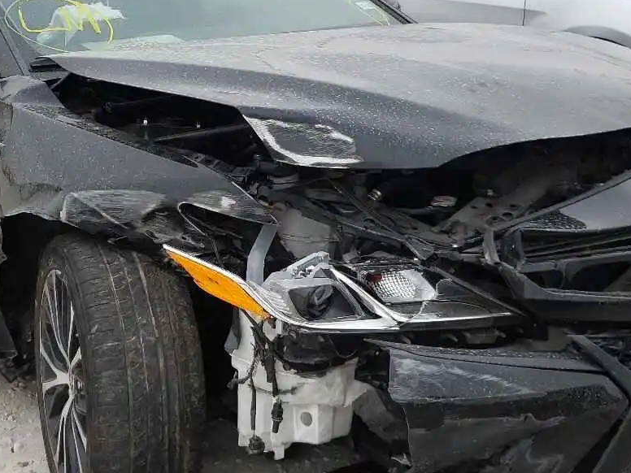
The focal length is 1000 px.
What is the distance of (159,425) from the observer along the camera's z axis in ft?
7.76

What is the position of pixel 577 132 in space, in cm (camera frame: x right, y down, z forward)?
(59, -24, 230)

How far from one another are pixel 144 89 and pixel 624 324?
129 cm

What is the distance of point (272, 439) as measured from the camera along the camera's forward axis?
2251 millimetres

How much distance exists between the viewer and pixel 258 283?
7.02 ft

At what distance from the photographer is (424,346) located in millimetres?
2052

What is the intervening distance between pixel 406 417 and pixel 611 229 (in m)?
0.66

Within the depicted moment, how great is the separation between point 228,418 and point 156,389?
0.31 m

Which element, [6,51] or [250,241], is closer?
[250,241]

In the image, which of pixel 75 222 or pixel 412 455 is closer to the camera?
pixel 412 455

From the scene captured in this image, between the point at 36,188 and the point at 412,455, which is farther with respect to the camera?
the point at 36,188

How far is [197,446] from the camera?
2.45 metres

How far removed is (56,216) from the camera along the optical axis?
244 cm

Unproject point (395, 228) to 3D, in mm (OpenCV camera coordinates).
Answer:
(178, -17, 2268)

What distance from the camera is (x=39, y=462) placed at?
9.81 ft

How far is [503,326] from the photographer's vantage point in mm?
2165

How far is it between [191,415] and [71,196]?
61cm

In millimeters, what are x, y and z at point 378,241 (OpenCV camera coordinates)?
(138, 12, 2241)

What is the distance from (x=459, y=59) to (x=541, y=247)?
69cm

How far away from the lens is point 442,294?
215 cm

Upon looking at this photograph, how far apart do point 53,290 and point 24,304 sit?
0.30 m
